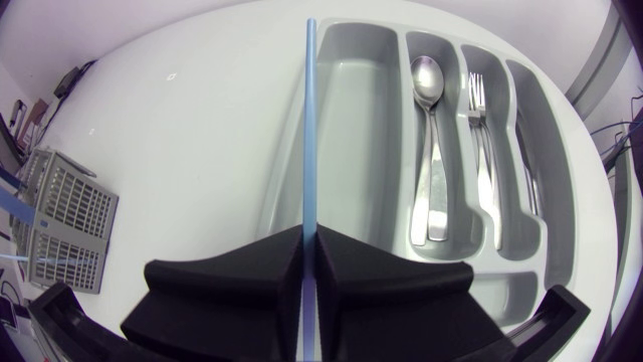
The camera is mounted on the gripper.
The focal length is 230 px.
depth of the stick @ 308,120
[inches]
I'd say 3.9in.
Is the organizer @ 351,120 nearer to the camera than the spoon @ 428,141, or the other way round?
The spoon is nearer.
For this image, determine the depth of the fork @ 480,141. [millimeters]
The fork @ 480,141 sits about 183mm away.
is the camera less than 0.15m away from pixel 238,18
nope
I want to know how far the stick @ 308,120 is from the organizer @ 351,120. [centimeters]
Approximately 13.1cm.
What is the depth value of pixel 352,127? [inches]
It's 8.5in away.
